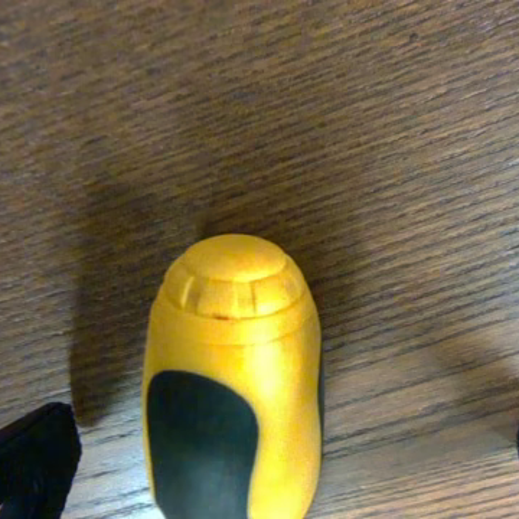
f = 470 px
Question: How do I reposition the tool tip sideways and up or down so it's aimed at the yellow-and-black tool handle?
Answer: Approximately 0.01 m left and 0.03 m up.

